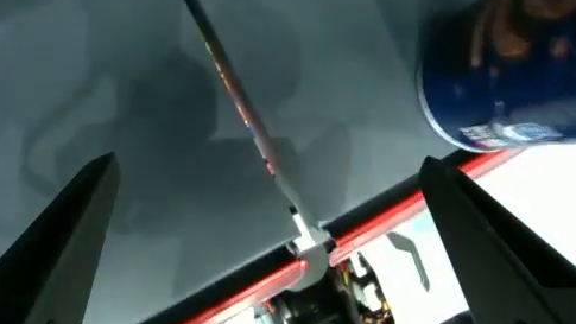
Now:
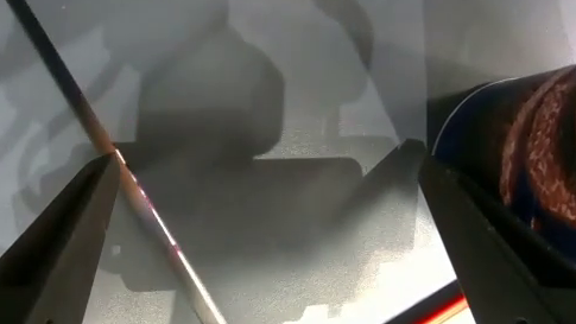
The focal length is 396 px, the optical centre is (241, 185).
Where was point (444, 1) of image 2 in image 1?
out of view
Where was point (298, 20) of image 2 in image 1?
out of view
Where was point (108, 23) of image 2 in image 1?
out of view
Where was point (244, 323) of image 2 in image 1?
[302, 176]
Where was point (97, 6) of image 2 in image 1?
out of view
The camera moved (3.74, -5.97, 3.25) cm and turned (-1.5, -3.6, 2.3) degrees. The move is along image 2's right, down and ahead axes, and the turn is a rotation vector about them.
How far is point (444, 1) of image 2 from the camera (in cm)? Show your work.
Same point in image 1: out of view, so can't triangulate
Depth by eye ≈ 13.3 cm
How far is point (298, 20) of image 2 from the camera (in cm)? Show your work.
Same point in image 1: out of view, so can't triangulate
Depth by eye ≈ 13.1 cm
